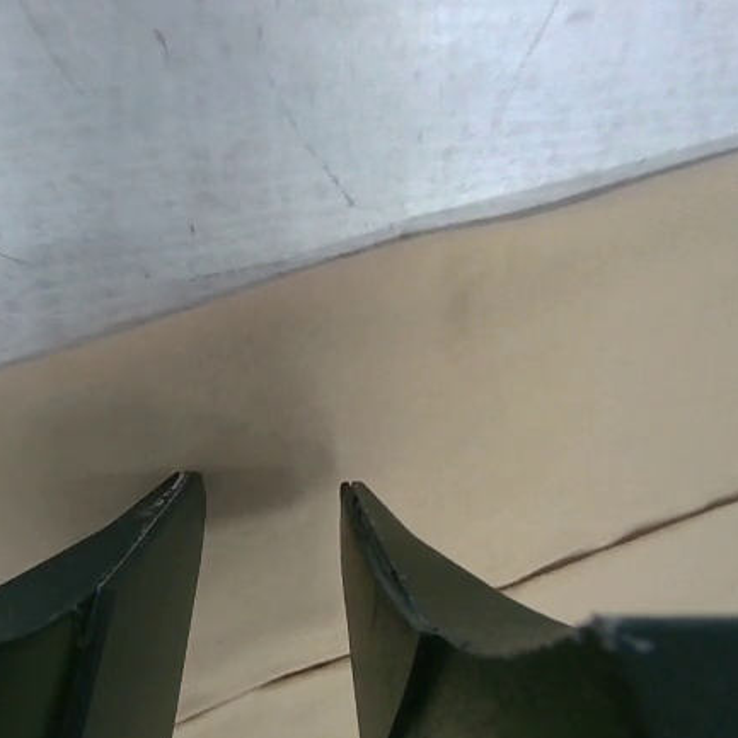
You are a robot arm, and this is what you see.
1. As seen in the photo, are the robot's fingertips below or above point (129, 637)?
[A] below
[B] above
B
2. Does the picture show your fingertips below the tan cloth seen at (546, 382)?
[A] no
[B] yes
B
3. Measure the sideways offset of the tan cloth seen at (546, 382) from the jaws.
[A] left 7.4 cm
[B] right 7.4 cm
B
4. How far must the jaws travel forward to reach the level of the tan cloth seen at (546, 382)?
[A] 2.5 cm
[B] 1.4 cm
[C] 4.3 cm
C
